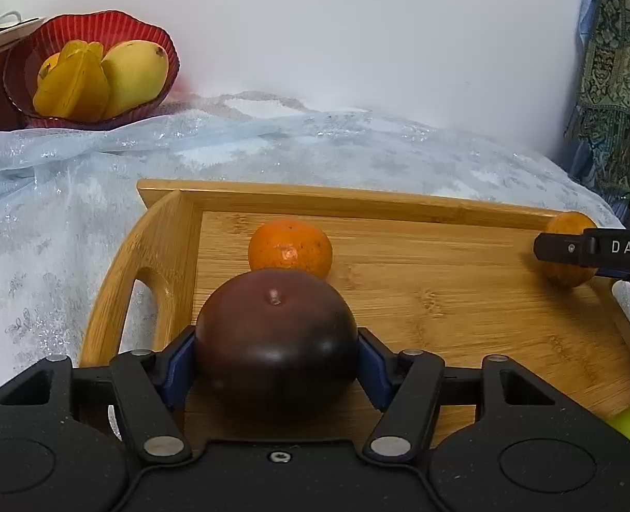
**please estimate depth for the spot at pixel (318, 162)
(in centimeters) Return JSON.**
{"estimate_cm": 33.7}

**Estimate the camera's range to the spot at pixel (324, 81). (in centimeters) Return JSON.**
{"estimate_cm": 54.4}

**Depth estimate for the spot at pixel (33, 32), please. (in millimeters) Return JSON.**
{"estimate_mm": 321}

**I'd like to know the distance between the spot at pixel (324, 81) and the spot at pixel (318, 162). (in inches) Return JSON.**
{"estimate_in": 10.8}

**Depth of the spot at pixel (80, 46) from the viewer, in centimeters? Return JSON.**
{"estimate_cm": 26.6}

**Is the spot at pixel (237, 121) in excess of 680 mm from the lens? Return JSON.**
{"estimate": false}

